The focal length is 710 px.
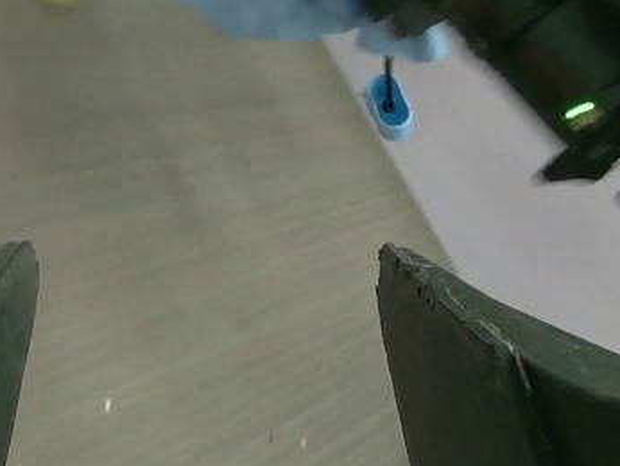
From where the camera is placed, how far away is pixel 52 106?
1.999ft

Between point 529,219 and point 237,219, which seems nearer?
point 237,219

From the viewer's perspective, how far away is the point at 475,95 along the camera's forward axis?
88.1cm

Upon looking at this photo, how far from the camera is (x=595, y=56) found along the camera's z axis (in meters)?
0.28

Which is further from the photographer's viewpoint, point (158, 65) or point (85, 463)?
point (158, 65)

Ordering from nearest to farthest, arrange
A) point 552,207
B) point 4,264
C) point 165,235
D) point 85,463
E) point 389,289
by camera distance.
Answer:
point 4,264 → point 389,289 → point 85,463 → point 165,235 → point 552,207

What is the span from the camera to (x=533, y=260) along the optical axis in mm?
881

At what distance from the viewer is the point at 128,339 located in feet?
1.83

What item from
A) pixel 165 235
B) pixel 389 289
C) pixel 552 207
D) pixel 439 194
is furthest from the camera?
pixel 439 194

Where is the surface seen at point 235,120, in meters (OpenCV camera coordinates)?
(-0.082, -0.124, 0.765)

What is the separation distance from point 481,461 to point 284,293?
59.6cm

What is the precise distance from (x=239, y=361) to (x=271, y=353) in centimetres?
3.8

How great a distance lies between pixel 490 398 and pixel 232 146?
66.5 centimetres

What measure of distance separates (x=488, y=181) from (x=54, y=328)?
22.48 inches

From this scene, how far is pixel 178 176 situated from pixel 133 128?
0.06m

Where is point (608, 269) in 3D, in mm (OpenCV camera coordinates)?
(330, 39, 833)

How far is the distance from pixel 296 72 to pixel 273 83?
0.05m

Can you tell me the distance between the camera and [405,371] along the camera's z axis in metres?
0.14

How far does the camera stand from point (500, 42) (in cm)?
30.3

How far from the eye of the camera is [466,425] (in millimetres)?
105

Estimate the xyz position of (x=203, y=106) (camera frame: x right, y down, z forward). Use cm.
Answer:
(-11.5, -13.6, 74.3)

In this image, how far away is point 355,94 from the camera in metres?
0.95

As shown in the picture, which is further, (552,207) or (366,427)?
(552,207)
